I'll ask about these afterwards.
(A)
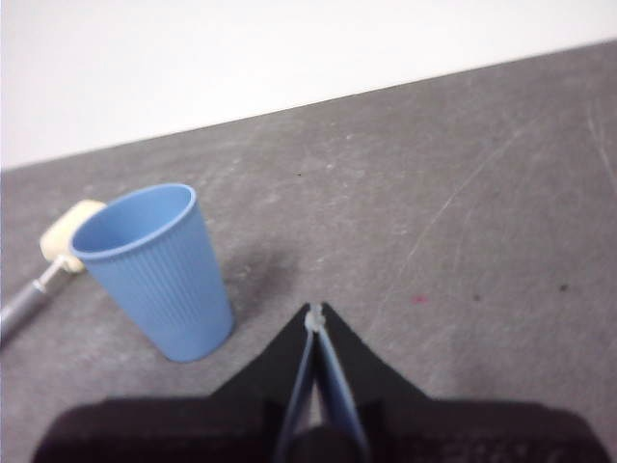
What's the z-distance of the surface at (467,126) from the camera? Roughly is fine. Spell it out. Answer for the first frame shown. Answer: Fifty centimetres
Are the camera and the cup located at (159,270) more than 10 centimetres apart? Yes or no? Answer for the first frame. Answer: Yes
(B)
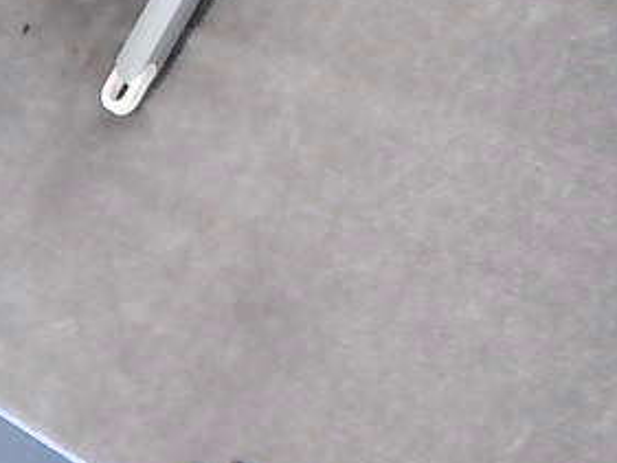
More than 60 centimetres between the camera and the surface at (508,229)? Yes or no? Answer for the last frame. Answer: No
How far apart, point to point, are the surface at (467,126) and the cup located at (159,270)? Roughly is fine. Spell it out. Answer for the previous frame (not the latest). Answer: Thirty-eight centimetres
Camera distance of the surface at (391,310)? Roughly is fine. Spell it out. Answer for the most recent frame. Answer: Thirty-four centimetres
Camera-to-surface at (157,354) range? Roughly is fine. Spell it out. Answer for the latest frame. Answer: Thirty-seven centimetres
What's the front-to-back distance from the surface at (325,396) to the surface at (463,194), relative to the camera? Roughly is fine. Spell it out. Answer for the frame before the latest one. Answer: Twenty-eight centimetres
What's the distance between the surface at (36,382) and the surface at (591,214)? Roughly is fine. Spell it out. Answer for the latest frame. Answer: Twenty-one centimetres
